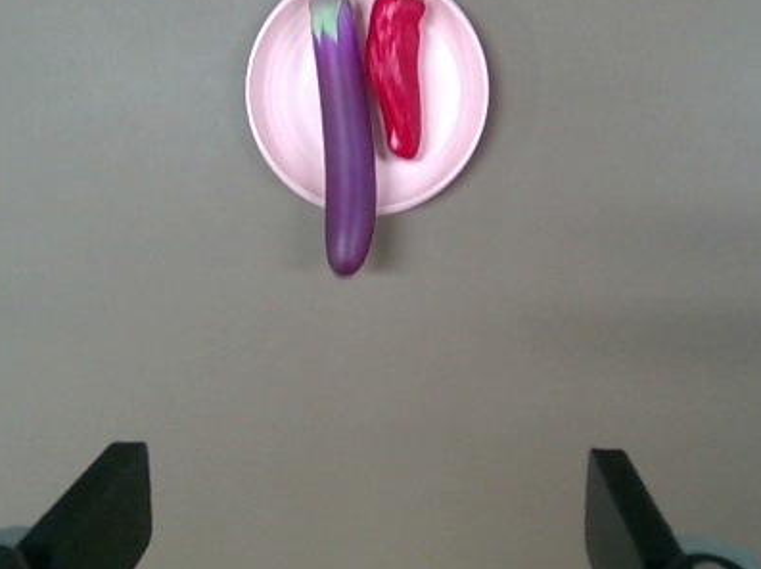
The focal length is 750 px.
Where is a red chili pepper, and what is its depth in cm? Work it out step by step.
Pixel: (392, 54)
Edge pixels: (366, 41), (419, 46)
Span in pixels = sqrt((419 - 366)**2 + (46 - 41)**2) = 53 px
Real span ~ 4.2 cm
Depth = focal length * real span / span in pixels = 750 * 4.2 / 53 = 59.4 cm
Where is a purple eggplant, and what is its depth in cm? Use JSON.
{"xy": [336, 39], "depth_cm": 57.3}
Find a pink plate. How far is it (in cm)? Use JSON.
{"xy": [284, 102], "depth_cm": 62.4}
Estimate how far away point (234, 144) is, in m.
0.639
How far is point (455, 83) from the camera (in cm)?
61.4
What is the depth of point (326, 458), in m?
0.655
